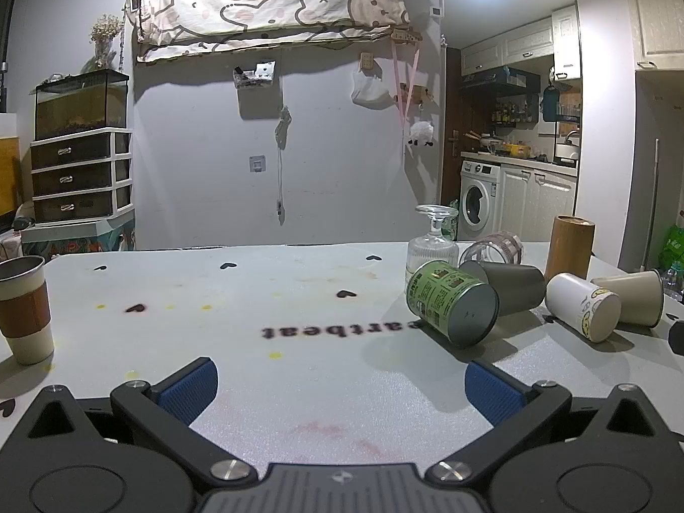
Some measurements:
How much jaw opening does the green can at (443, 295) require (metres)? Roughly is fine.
approximately 0.06 metres
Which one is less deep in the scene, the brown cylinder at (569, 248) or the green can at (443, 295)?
the green can
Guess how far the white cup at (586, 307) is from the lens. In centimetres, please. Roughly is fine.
approximately 36 centimetres
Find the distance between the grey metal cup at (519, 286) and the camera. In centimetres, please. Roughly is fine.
approximately 41 centimetres
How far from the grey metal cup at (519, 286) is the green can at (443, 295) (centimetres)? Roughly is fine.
approximately 12 centimetres
